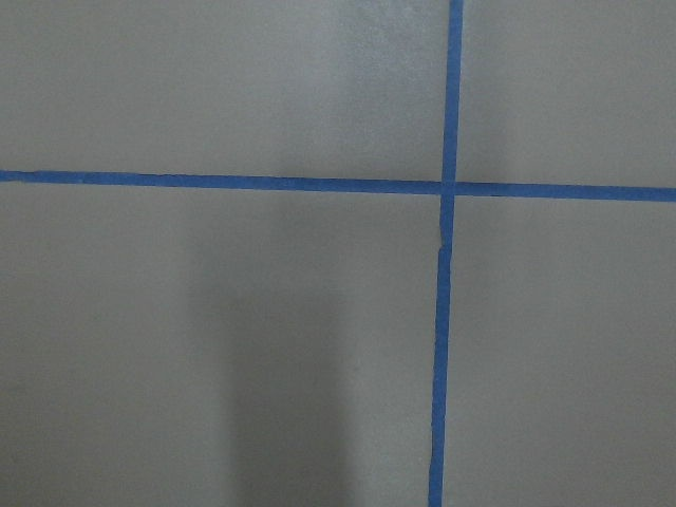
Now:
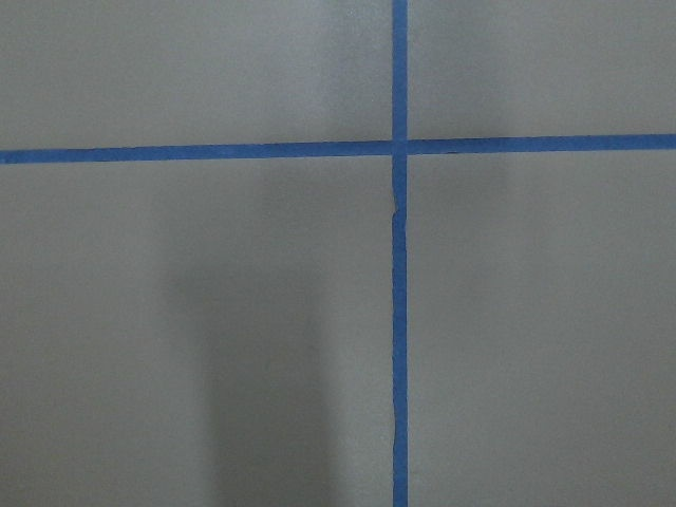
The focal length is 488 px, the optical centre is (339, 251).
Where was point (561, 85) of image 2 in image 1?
[599, 139]
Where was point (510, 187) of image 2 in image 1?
[549, 230]
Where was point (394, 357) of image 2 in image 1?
[434, 383]
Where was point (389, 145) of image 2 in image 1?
[438, 185]
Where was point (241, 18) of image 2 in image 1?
[308, 64]
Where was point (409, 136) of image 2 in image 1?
[457, 179]
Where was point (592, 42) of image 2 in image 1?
[628, 102]
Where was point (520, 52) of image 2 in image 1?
[562, 107]
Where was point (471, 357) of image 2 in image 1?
[506, 387]
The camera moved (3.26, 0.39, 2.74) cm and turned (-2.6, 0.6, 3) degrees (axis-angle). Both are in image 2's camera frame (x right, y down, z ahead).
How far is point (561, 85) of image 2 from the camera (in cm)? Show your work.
Match in image 1: (599, 139)
Lens distortion: small
Without the rotation = (599, 139) rotated by (2.6, -0.6, -3) degrees = (589, 103)
Shift in x = 589 - 561 = 28 px
Pixels from centre = 589 - 339 = 250 px
Depth = (focal length · move right - pixels from centre · move ahead) / shift = (488 · 3.26 - 250 · 2.74) / 28 = (1590.88 - 685) / 28 = 905.88 / 28 = 32.4 cm
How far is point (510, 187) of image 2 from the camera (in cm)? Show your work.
Match in image 1: (549, 230)
Lens distortion: small
Without the rotation = (549, 230) rotated by (2.6, -0.6, -3) degrees = (542, 197)
Shift in x = 542 - 510 = 32 px
Pixels from centre = 542 - 339 = 203 px
Depth = (focal length · move right - pixels from centre · move ahead) / shift = (488 · 3.26 - 203 · 2.74) / 32 = (1590.88 - 556.22) / 32 = 1034.66 / 32 = 32.3 cm
